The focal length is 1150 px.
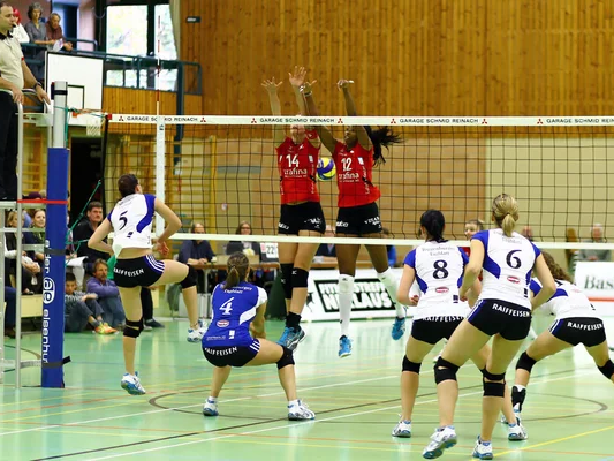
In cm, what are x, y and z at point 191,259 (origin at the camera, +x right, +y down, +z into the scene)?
(-203, 52, 2028)

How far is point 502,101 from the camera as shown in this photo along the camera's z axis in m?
26.3

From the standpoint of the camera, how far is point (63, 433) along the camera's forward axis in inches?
353

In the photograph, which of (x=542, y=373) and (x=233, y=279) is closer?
(x=233, y=279)

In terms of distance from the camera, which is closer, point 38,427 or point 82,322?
point 38,427

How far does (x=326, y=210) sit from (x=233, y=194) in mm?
2566

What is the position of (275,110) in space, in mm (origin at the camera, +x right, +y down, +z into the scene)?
(-338, -1308, 12490)

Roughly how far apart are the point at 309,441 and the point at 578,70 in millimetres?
19032

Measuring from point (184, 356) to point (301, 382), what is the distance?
2.97 m

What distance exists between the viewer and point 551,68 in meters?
26.0

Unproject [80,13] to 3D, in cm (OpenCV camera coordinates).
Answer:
(-560, -535, 2840)

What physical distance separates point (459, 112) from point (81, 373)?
50.7 feet

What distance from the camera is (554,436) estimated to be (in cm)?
896

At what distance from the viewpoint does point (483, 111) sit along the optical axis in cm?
2642

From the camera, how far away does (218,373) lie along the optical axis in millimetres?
9752

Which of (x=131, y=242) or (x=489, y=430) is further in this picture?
(x=131, y=242)

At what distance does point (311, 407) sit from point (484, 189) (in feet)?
55.3

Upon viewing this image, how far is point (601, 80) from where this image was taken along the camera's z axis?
25.7m

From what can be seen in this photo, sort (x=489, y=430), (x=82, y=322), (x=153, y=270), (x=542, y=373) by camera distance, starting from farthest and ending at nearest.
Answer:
(x=82, y=322)
(x=542, y=373)
(x=153, y=270)
(x=489, y=430)

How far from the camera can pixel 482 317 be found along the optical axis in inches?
303

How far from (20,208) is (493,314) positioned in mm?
5854

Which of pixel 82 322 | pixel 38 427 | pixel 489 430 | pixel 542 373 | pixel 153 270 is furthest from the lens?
pixel 82 322

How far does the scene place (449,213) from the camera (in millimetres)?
26804
